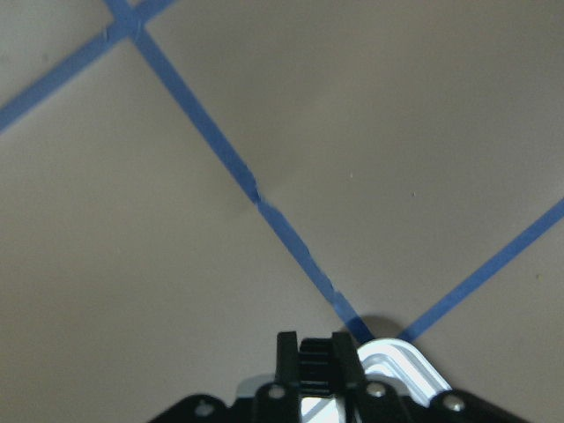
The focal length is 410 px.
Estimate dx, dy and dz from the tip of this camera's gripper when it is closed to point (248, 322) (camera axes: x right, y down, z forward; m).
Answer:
(-0.034, 0.008, 0.084)

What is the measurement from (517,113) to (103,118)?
0.242 metres

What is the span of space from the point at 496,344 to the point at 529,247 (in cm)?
6.6

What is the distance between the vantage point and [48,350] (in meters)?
0.233

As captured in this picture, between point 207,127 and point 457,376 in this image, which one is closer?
point 207,127

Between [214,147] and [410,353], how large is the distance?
169 mm

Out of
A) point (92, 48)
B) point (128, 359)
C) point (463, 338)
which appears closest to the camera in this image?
point (92, 48)

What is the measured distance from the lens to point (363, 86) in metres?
0.236

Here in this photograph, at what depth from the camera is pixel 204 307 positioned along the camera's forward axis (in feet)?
0.788

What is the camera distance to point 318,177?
0.784ft

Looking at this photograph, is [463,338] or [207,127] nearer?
[207,127]

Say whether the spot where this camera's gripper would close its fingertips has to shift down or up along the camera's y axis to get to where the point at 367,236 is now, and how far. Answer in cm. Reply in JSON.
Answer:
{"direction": "up", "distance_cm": 4.3}

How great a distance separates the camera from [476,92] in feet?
0.798

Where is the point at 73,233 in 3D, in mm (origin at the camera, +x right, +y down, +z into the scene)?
(-120, 14, 228)

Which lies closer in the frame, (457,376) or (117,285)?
(117,285)

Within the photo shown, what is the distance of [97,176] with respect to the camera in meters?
0.226

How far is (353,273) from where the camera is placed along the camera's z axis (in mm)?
248

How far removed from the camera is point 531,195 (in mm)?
254

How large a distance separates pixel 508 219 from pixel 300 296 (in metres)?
0.138

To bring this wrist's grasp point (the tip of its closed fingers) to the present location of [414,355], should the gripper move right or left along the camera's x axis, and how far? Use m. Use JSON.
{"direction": "right", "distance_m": 0.066}

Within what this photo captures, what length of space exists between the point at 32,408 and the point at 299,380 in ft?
0.659

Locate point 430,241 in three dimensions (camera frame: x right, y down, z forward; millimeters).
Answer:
(88, 20, 251)

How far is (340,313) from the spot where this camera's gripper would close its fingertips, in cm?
9.3

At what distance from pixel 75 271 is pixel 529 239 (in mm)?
275

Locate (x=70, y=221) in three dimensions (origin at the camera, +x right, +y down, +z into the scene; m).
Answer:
(-0.121, 0.007, 0.227)

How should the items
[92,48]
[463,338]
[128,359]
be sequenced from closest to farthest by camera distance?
[92,48], [128,359], [463,338]

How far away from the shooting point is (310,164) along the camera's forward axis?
23.7 cm
